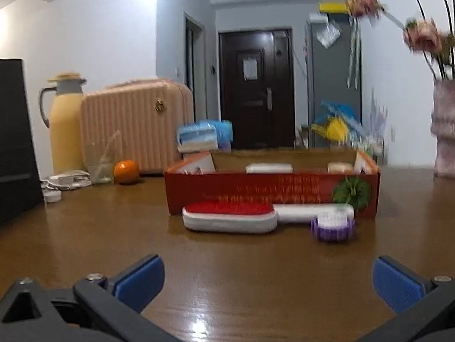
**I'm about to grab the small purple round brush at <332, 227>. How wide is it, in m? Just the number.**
0.052

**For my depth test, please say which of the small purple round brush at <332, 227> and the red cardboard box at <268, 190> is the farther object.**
red cardboard box

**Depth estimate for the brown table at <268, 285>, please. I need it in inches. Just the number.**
11.4

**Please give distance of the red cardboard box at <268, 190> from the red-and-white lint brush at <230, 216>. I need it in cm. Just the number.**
7.6

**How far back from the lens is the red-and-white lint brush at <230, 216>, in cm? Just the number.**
40.7

